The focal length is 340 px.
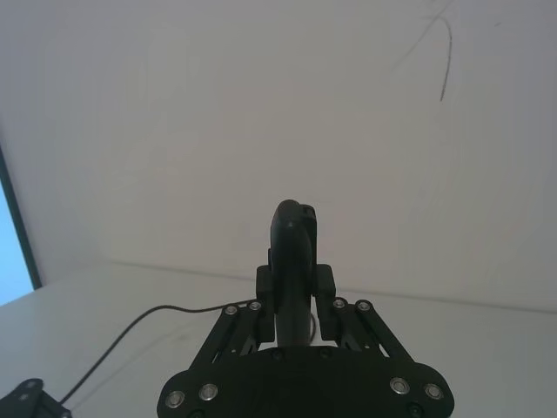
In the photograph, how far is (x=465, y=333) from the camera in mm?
468

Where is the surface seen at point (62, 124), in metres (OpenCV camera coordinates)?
(-0.462, -0.178, 0.718)

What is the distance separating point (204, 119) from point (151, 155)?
14.2cm

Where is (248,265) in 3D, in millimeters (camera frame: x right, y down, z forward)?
(-62, 109, 667)

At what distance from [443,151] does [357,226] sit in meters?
0.173

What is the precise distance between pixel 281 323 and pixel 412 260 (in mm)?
442

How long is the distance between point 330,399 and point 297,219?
0.075m

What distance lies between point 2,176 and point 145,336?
641mm

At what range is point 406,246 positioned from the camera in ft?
1.784

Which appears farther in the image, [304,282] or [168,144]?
[168,144]

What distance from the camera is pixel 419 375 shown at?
0.340ft

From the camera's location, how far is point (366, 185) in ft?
1.748

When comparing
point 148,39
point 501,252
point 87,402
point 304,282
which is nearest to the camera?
point 304,282

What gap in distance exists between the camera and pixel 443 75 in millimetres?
455

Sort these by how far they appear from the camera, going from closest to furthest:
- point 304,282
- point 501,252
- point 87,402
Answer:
point 304,282 < point 87,402 < point 501,252

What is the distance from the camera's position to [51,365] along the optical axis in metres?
0.459

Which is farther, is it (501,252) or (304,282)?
(501,252)

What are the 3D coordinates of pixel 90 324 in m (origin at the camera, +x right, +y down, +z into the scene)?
(-0.302, 0.184, 0.541)

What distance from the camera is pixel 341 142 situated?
1.716 ft

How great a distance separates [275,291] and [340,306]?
3.1 cm

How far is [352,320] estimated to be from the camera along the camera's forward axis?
0.142 m

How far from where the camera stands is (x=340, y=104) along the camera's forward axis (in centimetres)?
51.0

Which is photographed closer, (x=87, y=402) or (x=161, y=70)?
(x=87, y=402)
